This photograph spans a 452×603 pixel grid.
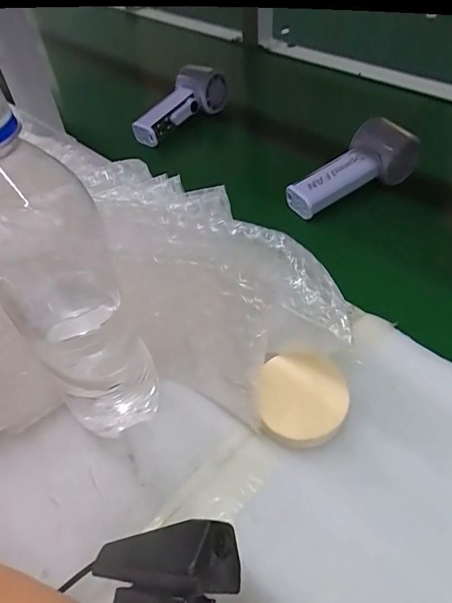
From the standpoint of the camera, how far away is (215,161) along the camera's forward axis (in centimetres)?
72.0

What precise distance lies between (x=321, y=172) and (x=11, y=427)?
37.2 centimetres

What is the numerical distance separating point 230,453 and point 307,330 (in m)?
0.10

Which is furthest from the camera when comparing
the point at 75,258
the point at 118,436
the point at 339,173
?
the point at 339,173

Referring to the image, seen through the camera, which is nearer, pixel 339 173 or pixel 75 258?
pixel 75 258

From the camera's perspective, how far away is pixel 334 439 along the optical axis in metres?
0.30

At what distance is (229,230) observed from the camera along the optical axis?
276 millimetres

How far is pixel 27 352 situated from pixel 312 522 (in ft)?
0.69

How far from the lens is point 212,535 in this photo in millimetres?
190

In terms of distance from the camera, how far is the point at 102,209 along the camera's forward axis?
266mm

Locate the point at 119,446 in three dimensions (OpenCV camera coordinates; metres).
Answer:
(-0.075, 0.101, 0.307)

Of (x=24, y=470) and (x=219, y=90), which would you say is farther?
(x=219, y=90)

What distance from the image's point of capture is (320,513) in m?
0.28

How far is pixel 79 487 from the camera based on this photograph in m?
0.29

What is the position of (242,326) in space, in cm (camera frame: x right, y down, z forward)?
(1.0, 1.4, 24.9)

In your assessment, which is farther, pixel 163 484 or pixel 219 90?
pixel 219 90

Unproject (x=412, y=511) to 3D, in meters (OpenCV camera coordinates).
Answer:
(0.118, 0.132, 0.276)

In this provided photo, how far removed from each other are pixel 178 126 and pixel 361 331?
0.41m

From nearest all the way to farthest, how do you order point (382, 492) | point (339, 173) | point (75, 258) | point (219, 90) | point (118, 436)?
1. point (75, 258)
2. point (382, 492)
3. point (118, 436)
4. point (339, 173)
5. point (219, 90)

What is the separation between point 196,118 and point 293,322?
44.0 cm

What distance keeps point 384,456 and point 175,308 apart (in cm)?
17.1

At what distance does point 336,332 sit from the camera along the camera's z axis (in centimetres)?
26.4

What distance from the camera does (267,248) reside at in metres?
0.28
